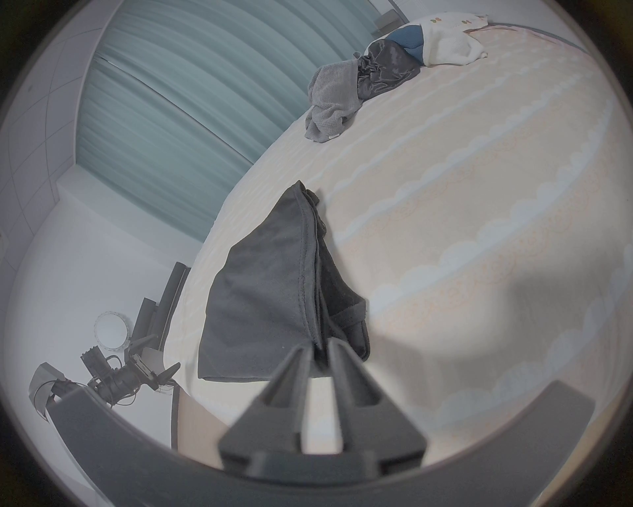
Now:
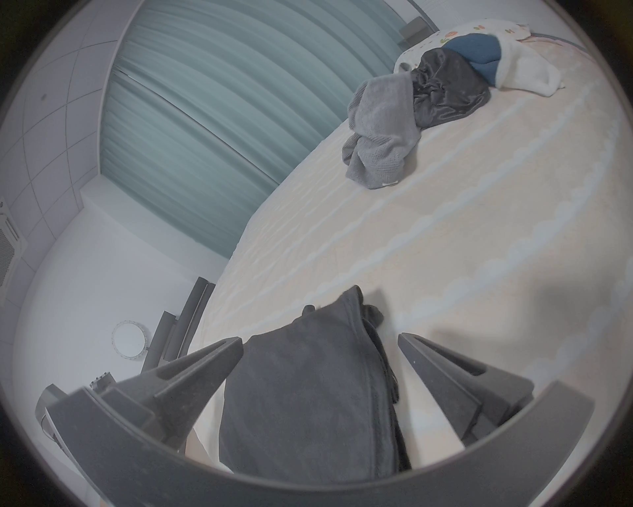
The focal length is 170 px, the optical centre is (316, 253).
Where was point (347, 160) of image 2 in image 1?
[307, 126]
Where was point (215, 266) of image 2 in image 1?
[192, 250]
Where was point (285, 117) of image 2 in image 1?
[260, 99]
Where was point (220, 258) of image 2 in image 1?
[196, 242]
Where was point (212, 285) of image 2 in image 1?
[189, 269]
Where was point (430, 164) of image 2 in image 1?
[360, 120]
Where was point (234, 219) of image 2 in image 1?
[211, 200]
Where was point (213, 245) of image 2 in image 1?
[190, 229]
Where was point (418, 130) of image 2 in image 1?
[360, 101]
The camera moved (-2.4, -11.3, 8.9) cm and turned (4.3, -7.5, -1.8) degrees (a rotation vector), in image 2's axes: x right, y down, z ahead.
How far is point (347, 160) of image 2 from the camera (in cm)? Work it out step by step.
Match in image 1: (307, 126)
Lens distortion: too large to triangulate
Depth: about 35.8 cm
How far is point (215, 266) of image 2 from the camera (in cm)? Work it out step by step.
Match in image 1: (192, 250)
Lens distortion: too large to triangulate
Depth: about 234.3 cm
